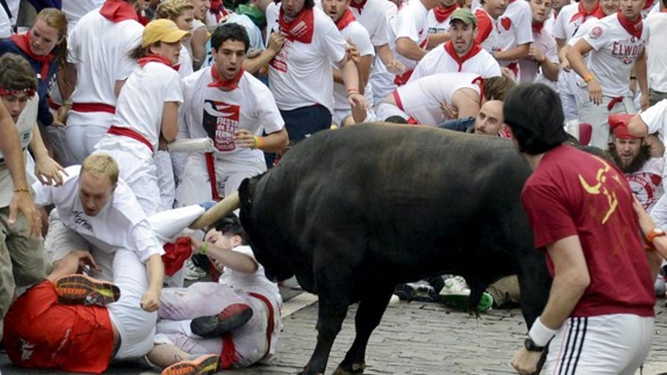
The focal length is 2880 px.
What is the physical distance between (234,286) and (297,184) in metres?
1.11

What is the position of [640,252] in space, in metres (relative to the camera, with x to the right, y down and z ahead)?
(1.16, 0.25, 10.90)

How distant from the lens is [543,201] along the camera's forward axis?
34.7 ft

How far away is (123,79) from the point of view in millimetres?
20816

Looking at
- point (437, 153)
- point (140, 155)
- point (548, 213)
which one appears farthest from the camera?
point (140, 155)

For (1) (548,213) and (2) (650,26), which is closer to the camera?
(1) (548,213)

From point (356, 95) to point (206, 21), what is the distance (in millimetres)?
3570

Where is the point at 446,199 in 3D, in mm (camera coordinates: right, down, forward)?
(604, 66, 15469)

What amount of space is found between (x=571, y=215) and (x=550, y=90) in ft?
2.15

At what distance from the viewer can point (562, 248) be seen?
34.5 ft

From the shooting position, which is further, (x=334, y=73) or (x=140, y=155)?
(x=334, y=73)

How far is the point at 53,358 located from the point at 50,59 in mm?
4673

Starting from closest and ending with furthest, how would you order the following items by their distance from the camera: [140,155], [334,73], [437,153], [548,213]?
[548,213] → [437,153] → [140,155] → [334,73]

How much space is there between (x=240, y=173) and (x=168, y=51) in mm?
1385

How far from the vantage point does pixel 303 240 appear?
54.3 feet

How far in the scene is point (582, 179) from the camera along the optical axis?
1069cm

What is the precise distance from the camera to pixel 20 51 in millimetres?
20010

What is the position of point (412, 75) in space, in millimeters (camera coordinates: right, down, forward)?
(696, -994, 25513)

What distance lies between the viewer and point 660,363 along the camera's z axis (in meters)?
17.9

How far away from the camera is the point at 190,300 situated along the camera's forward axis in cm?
1714

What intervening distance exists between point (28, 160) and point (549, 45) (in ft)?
46.0

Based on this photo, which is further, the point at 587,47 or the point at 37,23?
the point at 587,47

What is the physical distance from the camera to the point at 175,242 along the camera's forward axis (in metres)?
17.3
